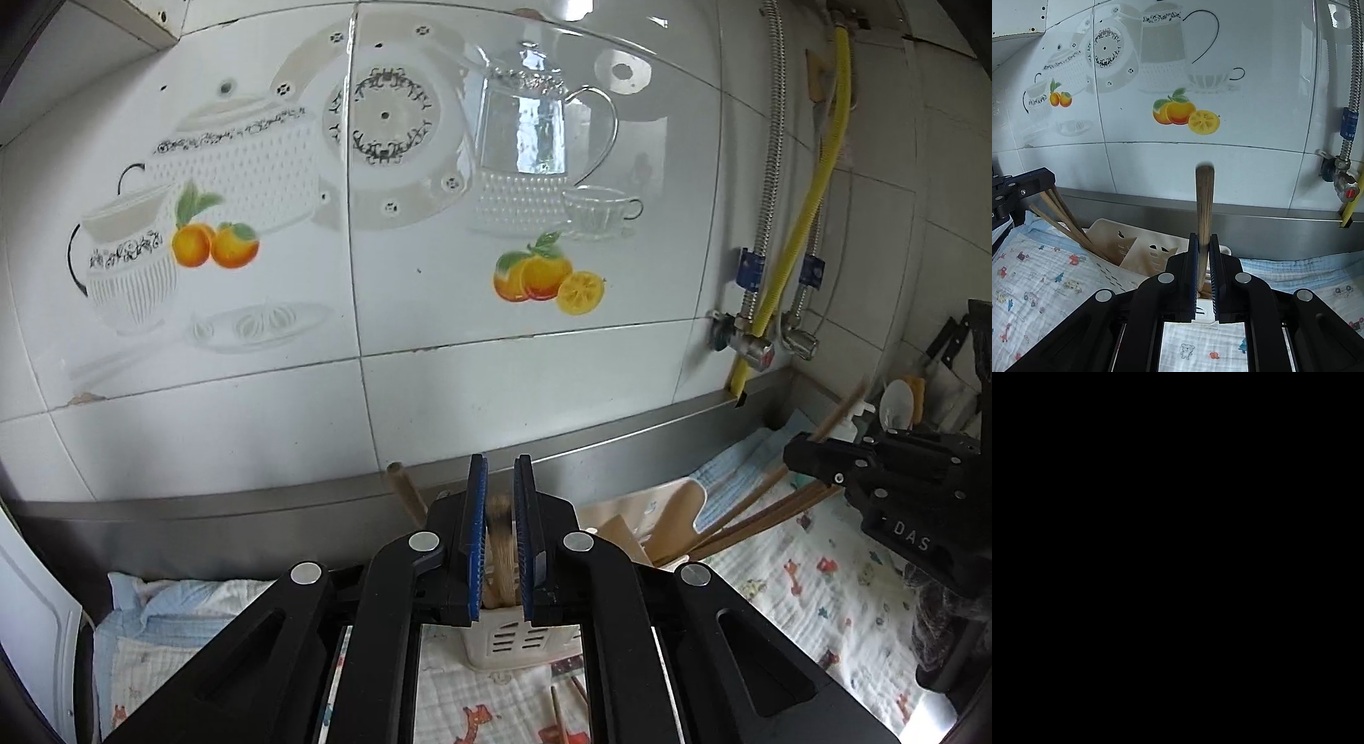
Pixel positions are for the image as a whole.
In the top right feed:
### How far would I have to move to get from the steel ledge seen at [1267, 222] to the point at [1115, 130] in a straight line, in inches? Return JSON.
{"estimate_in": 11.7}

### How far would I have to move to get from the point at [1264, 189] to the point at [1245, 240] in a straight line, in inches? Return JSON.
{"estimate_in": 4.1}

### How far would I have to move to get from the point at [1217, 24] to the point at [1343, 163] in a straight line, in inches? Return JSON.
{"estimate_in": 10.1}

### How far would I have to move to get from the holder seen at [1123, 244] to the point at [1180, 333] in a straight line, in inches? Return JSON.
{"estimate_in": 6.6}

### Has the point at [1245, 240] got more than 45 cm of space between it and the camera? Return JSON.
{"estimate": false}

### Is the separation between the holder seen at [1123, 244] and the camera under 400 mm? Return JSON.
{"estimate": true}

